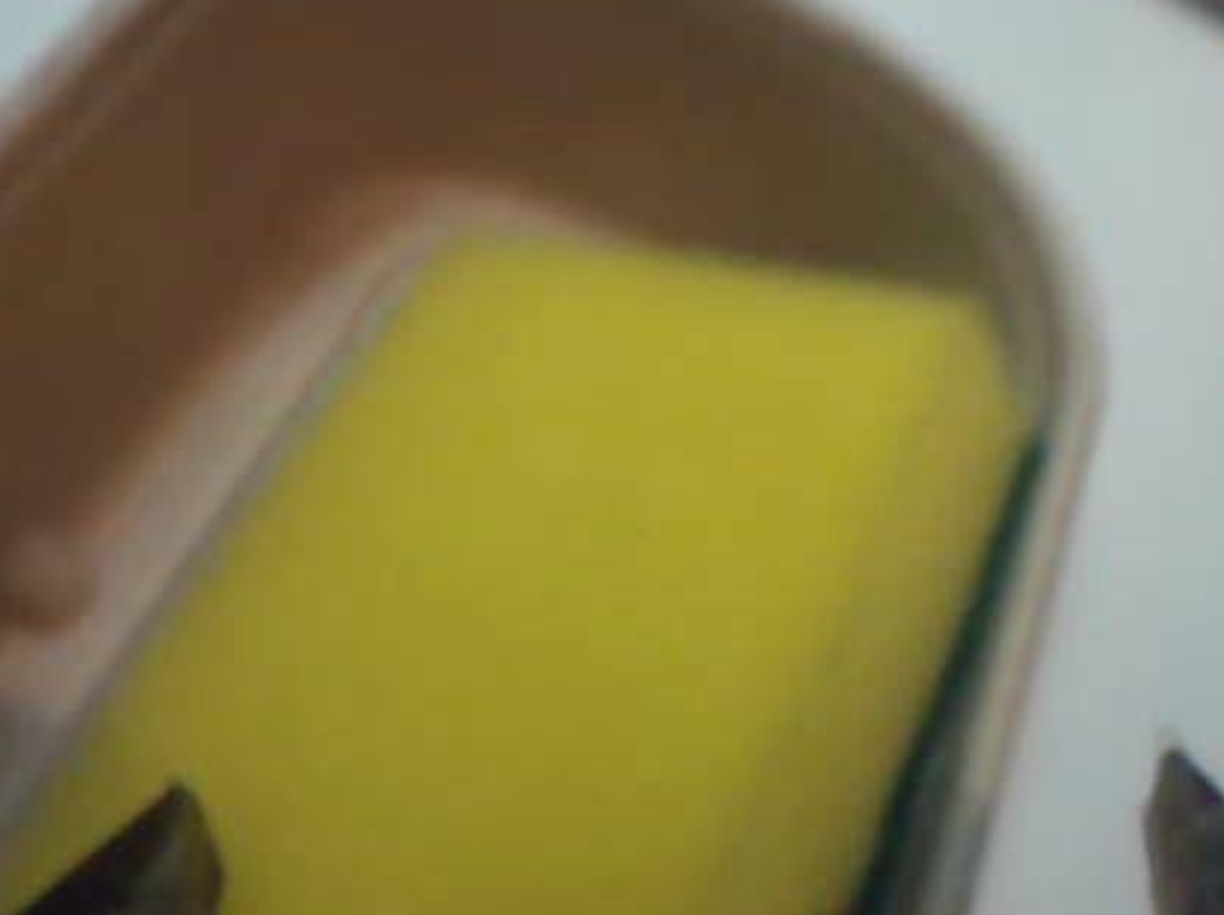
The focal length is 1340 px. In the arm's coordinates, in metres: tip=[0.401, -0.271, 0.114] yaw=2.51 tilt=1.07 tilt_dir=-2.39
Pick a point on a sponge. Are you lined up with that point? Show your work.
Sponge: at (573, 614)
Where the gripper would land if it went straight down: (627, 852)
Error right in the picture ≈ -0.006 m
Error up in the picture ≈ 0.018 m
Picture right, in the arm's axes = (cos(yaw), sin(yaw)) = (cos(2.51), sin(2.51)) = (-0.807, 0.590)
Picture up, in the arm's axes = (-sin(yaw), cos(yaw)) = (-0.590, -0.807)
Move = error right × picture right + error up × picture up = -0.006 × (-0.807, 0.590) + 0.018 × (-0.590, -0.807) = (-0.006, -0.018) m
New position = tip + move = (0.401, -0.271) + (-0.006, -0.018) = (0.395, -0.289) m
Length of the move = √((-0.006)² + (-0.018)²) = 0.019 m
Lined up (within 0.02 m)? 0.019 < 0.02, so yes
